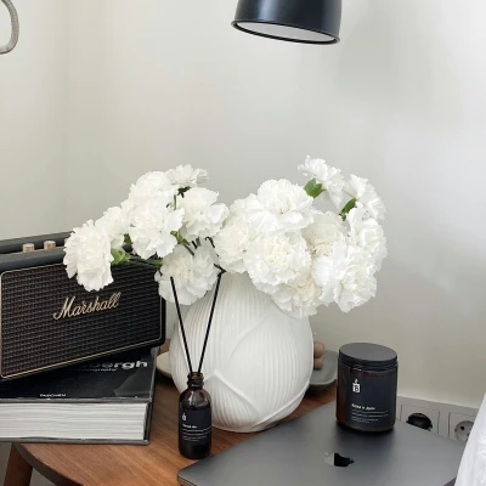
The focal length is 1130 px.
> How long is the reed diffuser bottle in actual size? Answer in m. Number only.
0.11
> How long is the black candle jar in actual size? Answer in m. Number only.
0.11
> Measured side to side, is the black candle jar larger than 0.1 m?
No
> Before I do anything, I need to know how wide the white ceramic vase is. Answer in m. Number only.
0.18
